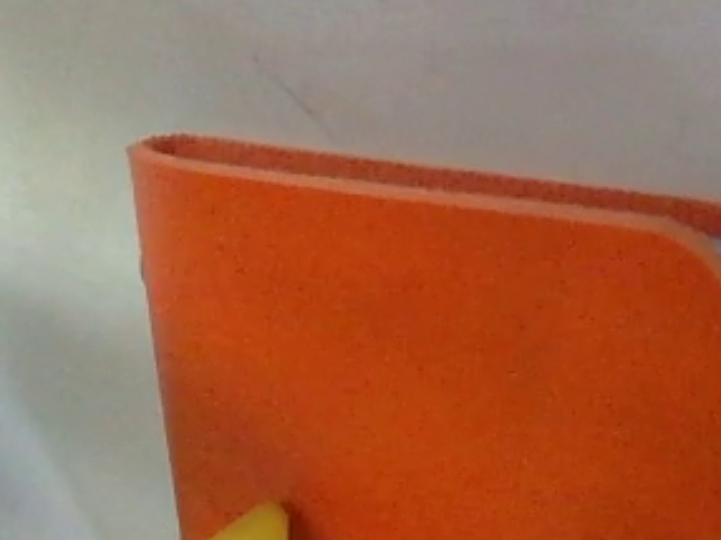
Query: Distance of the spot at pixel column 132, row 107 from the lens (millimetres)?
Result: 125
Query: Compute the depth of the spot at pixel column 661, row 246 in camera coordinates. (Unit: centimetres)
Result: 7.6
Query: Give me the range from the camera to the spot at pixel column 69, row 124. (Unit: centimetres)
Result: 13.3
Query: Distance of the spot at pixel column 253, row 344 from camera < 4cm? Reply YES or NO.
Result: NO
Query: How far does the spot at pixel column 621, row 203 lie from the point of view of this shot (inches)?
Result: 3.5
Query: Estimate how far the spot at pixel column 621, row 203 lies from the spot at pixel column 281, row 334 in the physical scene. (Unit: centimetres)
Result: 3.7
